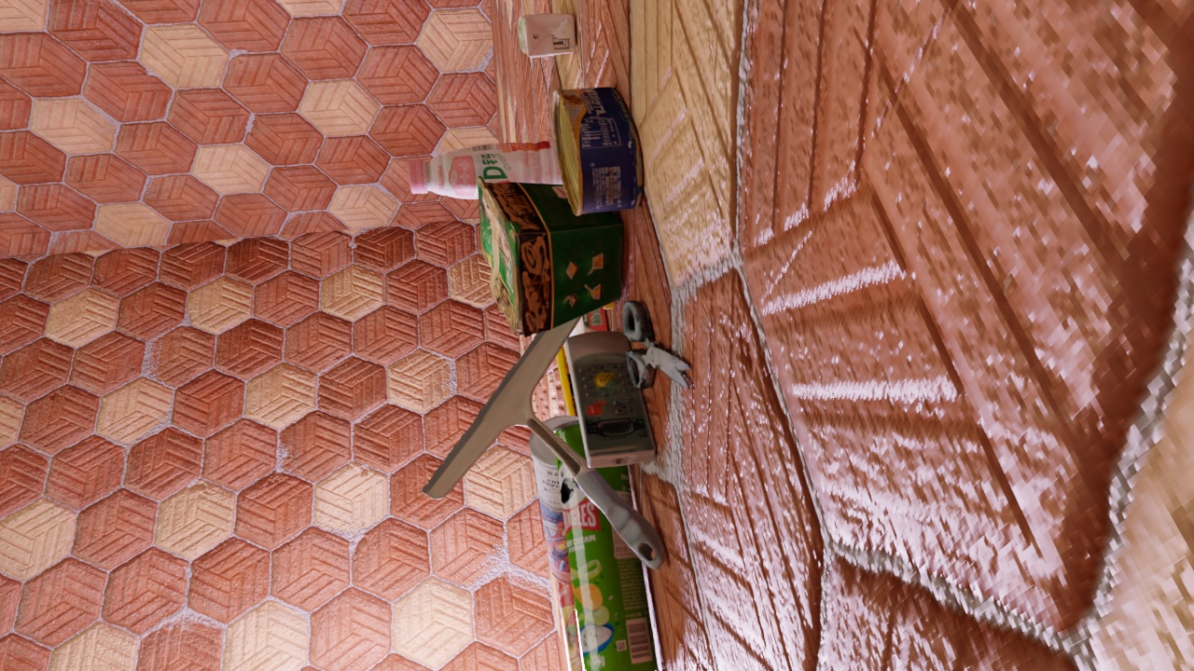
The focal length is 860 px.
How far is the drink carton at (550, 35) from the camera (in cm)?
93.1
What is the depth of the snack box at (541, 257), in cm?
75.5
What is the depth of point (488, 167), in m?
1.04
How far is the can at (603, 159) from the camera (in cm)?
67.4
